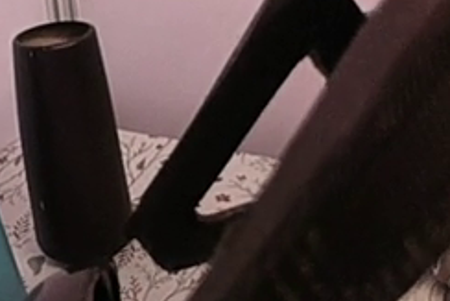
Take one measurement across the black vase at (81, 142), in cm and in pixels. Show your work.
True size ≈ 8.3 cm
Endpoints: (23, 152), (116, 137)
Size in the image = √((116 - 23)² + (152 - 137)²) = 94 px
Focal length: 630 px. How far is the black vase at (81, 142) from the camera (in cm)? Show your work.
Depth = focal length × true size / size in the image = 630 × 8.3 / 94 = 55.6 cm
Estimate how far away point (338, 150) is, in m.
0.039
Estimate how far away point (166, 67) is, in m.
0.815
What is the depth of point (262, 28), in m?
0.137
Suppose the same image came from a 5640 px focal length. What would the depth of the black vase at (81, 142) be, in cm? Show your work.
Depth = focal length × true size / size in the image = 5640 × 8.3 / 94 = 498.0 cm
